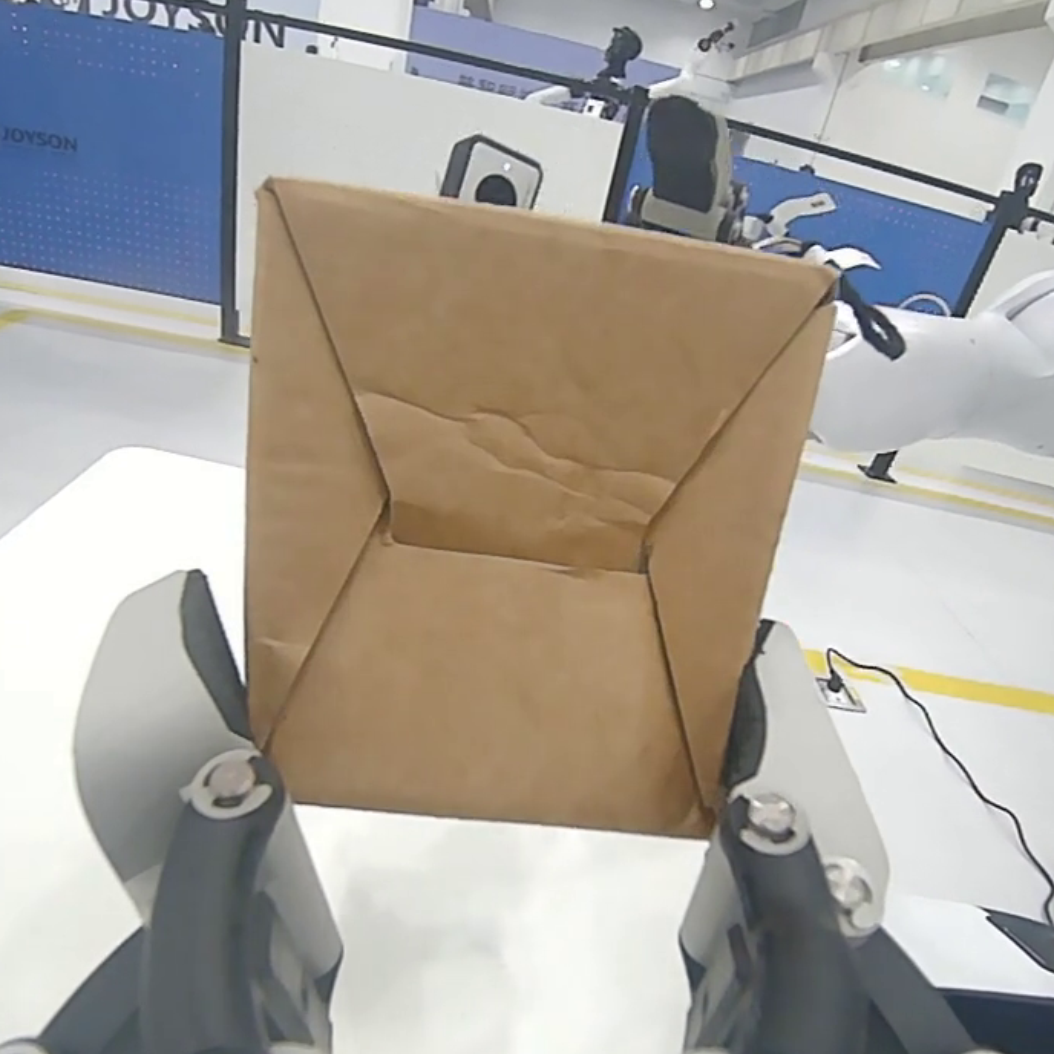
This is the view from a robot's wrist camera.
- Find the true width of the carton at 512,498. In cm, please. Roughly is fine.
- 8 centimetres
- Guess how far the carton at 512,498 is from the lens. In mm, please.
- 104 millimetres
